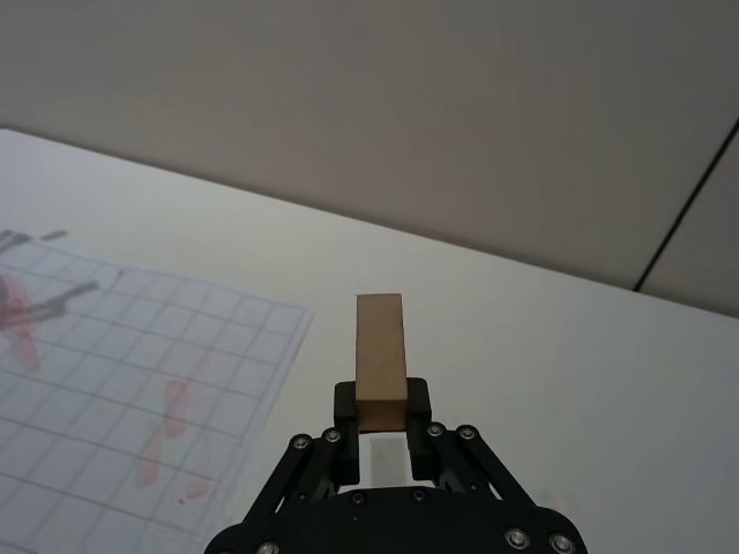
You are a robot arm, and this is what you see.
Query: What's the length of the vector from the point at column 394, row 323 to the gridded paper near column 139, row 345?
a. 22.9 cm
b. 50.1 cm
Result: a.
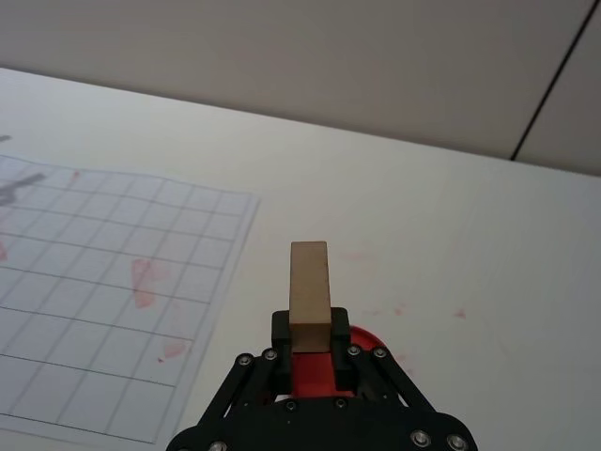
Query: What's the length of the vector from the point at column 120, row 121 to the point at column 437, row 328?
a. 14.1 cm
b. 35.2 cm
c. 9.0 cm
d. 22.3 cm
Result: b.
